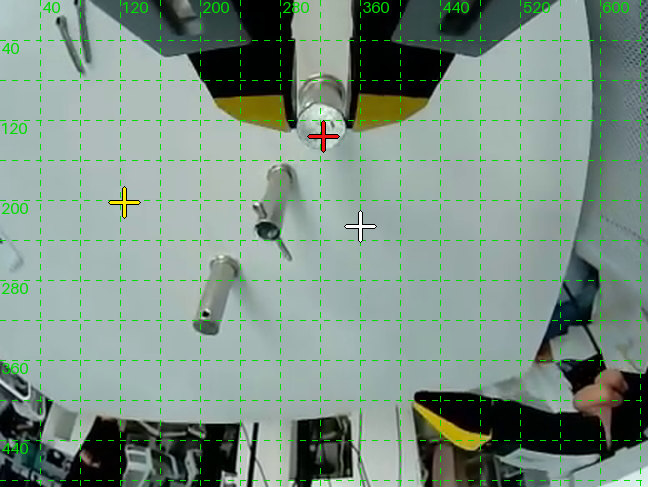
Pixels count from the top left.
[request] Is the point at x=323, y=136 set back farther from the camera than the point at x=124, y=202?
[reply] No
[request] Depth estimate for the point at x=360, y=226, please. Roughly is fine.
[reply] 0.23 m
